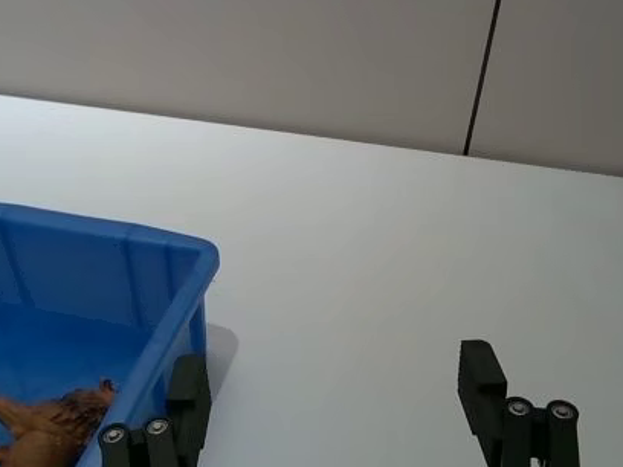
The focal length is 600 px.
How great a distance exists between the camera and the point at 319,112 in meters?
0.562

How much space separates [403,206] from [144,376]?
0.917 ft

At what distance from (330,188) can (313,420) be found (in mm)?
218

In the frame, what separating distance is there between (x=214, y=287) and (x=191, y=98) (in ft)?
0.815

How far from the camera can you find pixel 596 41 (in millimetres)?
475

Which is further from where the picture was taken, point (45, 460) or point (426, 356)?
point (426, 356)

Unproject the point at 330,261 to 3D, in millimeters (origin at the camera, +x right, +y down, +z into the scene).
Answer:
(13, 19, 422)

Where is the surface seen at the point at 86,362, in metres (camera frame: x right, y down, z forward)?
(-0.126, 0.072, 0.339)

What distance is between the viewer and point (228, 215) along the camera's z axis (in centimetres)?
45.8

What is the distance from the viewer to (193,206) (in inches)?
18.30

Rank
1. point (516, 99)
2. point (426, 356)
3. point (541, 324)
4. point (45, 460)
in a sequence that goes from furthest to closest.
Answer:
point (516, 99), point (541, 324), point (426, 356), point (45, 460)

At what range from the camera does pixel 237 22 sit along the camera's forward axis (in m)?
0.519

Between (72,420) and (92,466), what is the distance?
0.214 feet

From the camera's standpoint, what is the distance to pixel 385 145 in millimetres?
550

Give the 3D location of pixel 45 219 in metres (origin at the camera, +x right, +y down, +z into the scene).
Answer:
(-0.145, -0.008, 0.329)

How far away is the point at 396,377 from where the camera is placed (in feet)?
1.139

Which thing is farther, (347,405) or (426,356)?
(426,356)

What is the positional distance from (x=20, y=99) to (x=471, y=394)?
566 mm

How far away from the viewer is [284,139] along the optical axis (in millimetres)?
552

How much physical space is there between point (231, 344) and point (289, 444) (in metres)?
0.074

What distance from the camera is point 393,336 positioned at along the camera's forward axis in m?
0.372

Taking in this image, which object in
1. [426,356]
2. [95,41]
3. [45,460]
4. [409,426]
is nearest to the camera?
[45,460]

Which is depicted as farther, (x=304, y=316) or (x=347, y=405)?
(x=304, y=316)
